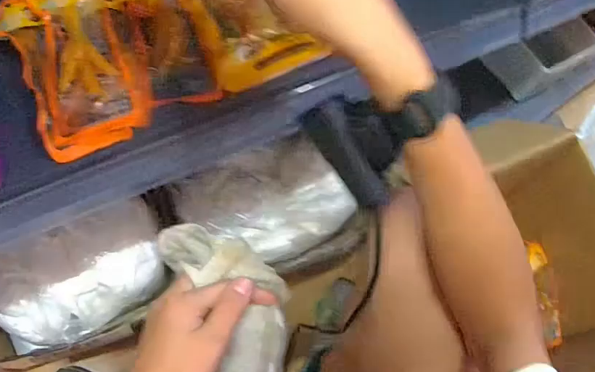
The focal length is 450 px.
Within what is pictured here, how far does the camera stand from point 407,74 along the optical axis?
239 millimetres

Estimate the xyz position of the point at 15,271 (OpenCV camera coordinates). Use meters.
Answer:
(-0.348, 0.118, 0.474)

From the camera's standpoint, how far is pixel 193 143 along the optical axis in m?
0.38

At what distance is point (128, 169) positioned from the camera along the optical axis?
1.213 feet

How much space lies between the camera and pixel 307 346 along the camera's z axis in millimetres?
695

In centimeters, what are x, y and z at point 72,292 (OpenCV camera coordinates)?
(-26.1, 13.2, 47.2)

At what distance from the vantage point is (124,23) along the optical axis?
376 millimetres

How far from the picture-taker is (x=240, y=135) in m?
0.39

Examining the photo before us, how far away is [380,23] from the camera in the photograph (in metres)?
0.23

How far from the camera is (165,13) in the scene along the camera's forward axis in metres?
0.38

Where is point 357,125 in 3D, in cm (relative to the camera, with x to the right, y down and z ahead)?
(3.5, -3.4, 25.4)

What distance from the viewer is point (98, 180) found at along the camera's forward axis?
0.36m

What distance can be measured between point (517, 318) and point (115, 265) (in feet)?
1.35
